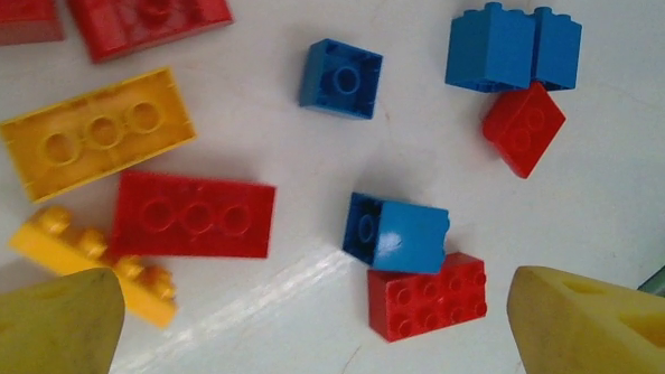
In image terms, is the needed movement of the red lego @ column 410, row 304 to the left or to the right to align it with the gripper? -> left
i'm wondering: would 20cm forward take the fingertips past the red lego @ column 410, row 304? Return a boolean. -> True
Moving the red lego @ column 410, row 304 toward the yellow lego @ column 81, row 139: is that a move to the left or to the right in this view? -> left
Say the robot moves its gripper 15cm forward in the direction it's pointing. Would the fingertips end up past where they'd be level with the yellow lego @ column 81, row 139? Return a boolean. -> True
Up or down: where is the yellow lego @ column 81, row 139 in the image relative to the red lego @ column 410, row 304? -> up
